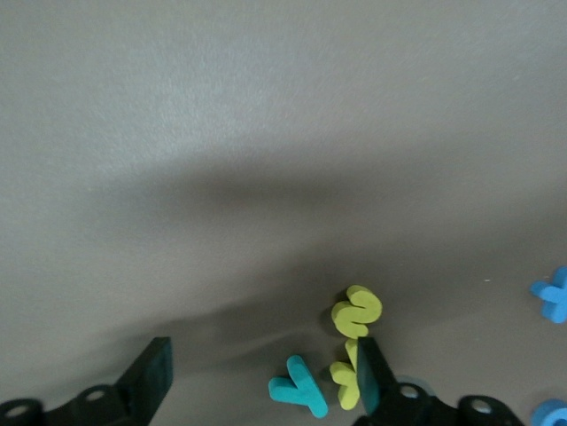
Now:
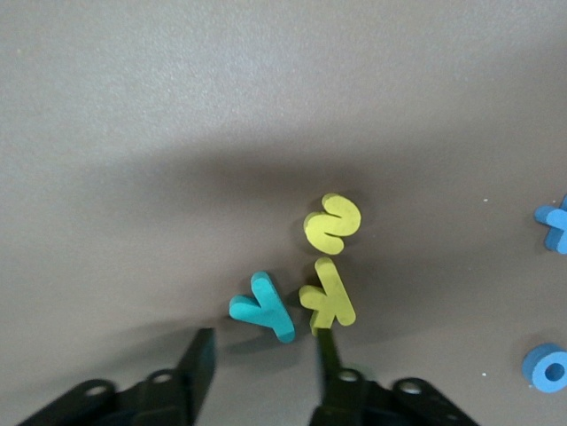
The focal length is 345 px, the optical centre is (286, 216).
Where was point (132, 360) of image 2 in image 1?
out of view
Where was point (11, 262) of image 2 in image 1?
[77, 363]
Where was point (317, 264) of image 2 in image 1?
[348, 346]
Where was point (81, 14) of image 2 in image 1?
[141, 157]
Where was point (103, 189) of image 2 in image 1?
[158, 296]
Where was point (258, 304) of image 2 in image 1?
[294, 385]
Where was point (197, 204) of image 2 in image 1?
[239, 303]
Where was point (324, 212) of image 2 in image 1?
[350, 304]
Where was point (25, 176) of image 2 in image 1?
[91, 289]
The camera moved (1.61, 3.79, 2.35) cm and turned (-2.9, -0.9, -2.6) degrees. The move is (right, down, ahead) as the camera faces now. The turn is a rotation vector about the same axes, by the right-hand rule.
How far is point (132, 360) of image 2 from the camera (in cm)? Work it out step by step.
In image 1: out of view, so can't triangulate
Depth ≈ 16.0 cm
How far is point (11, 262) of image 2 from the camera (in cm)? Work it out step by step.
In image 1: (77, 363)
Lens distortion: small
Corrected for the turn = (77, 363) rotated by (2.9, 0.9, 2.6) degrees = (82, 332)
Parallax in x = 82 - 11 = 71 px
Pixels from centre = 82 - 286 = -204 px
Depth = (focal length × move right - pixels from centre × move ahead) / parallax = (345 × 1.61 - (-204) × 2.35) / 71 = (555.45 - (-479.4)) / 71 = 1034.85 / 71 = 14.6 cm
